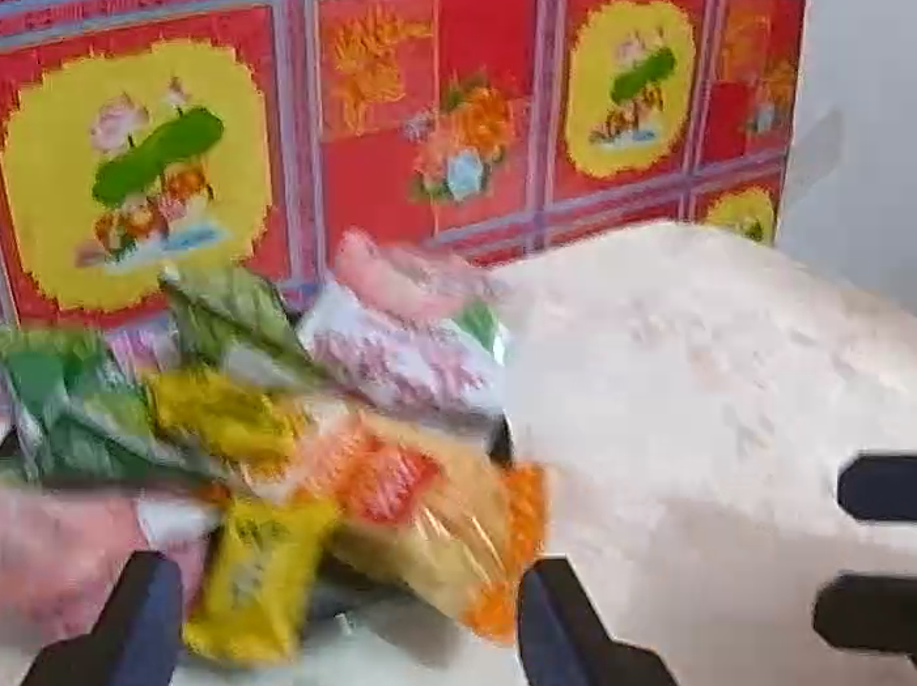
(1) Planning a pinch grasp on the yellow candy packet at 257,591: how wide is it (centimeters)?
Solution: 2.5
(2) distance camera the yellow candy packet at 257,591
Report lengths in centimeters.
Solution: 18.5
